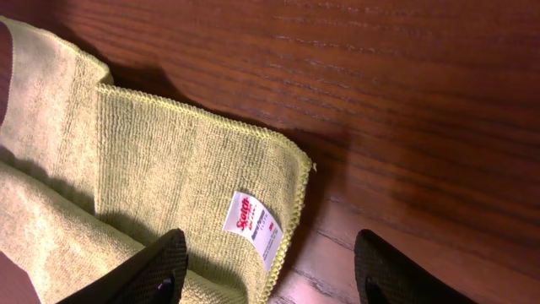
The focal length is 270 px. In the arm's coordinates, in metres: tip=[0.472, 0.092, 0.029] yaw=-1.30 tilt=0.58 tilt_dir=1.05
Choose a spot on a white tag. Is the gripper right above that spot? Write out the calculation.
White tag: at (250, 222)
Spot straight below the gripper: (287, 233)
Error right in the image: about -0.028 m
Error up in the image: about -0.003 m
Image right, in the arm's axes = (cos(yaw), sin(yaw)) = (cos(-1.30), sin(-1.30)) = (0.267, -0.964)
Image up, in the arm's axes = (-sin(yaw), cos(yaw)) = (0.964, 0.267)
Move = error right * image right + error up * image up = -0.028 * (0.267, -0.964) + (-0.003) * (0.964, 0.267) = (-0.010, 0.026) m
New position = tip + move = (0.472, 0.092) + (-0.010, 0.026) = (0.462, 0.118) m
Length of the move = sqrt((-0.010)^2 + 0.026^2) = 0.028 m
Lined up (within 0.02 m)? 0.028 >= 0.02, so no
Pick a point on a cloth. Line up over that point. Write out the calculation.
Cloth: at (121, 154)
Spot straight below the gripper: (287, 233)
Error right in the image: about -0.119 m
Error up in the image: about 0.030 m
Image right, in the arm's axes = (cos(yaw), sin(yaw)) = (cos(-1.30), sin(-1.30)) = (0.267, -0.964)
Image up, in the arm's axes = (-sin(yaw), cos(yaw)) = (0.964, 0.267)
Move = error right * image right + error up * image up = -0.119 * (0.267, -0.964) + 0.030 * (0.964, 0.267) = (-0.003, 0.123) m
New position = tip + move = (0.472, 0.092) + (-0.003, 0.123) = (0.469, 0.215) m
Length of the move = sqrt((-0.003)^2 + 0.123^2) = 0.123 m
Lined up before moving (within 0.02 m)? 0.123 >= 0.02, so no
